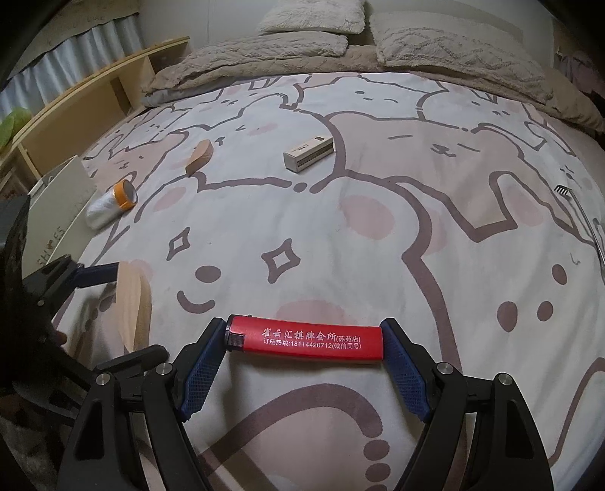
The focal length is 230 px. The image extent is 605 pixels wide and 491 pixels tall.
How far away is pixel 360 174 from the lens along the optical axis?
0.203 meters

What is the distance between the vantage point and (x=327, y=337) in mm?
104

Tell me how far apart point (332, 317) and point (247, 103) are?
489mm

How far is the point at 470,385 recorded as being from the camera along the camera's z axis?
0.199 feet

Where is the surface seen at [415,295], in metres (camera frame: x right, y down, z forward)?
(0.065, 0.021, 0.126)

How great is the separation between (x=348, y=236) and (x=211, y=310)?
0.106 meters

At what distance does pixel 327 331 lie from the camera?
10.6 centimetres

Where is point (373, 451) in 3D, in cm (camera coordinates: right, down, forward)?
(3.3, 9.1, 8.0)

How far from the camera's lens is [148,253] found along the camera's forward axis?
0.616 feet

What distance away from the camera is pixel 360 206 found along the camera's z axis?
178mm

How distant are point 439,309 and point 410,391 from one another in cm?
6.5

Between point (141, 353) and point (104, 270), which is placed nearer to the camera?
point (141, 353)

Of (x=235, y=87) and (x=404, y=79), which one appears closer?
(x=404, y=79)

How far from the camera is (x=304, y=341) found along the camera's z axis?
0.104m

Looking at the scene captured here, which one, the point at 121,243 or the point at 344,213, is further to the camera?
the point at 121,243

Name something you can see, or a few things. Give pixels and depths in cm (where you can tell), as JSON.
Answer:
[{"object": "white cardboard box", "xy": [56, 211]}, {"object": "wooden shelf", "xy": [94, 94]}, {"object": "red lighter", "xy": [306, 338], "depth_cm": 10.4}, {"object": "cartoon bear bedspread", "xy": [378, 226], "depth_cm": 16.3}]

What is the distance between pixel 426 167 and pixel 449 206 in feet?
0.201

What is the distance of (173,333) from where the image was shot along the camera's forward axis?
13.4 cm
